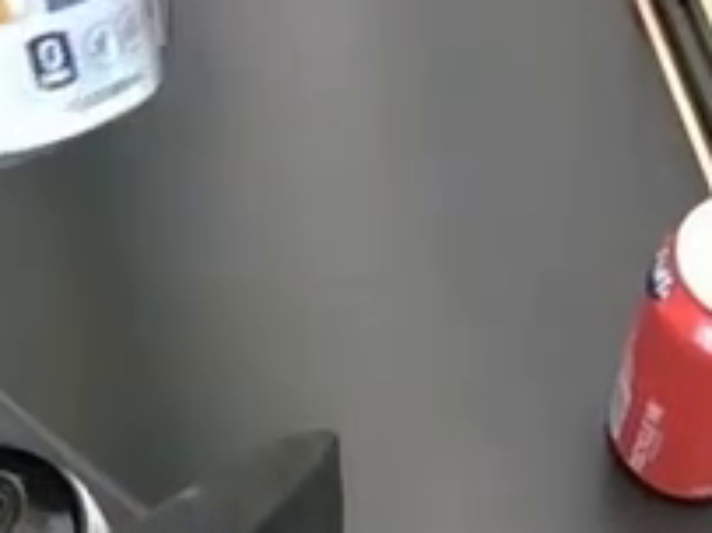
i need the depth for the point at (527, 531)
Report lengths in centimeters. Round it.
Around 44 centimeters.
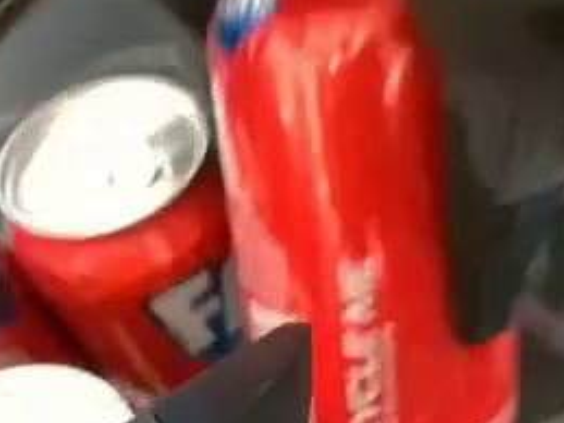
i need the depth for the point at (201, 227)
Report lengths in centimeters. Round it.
Around 19 centimeters.
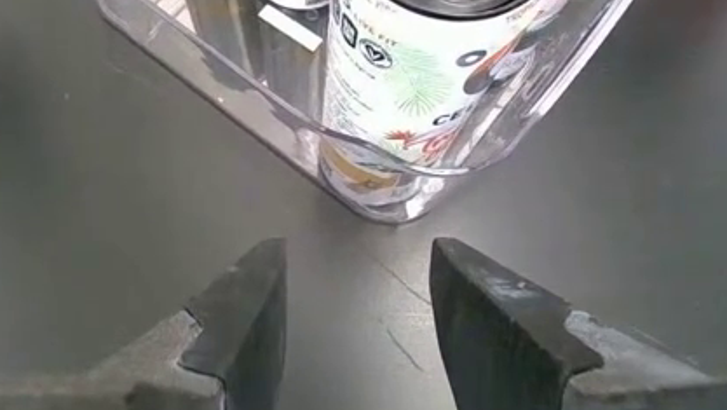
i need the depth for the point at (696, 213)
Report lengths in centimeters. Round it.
Around 30 centimeters.
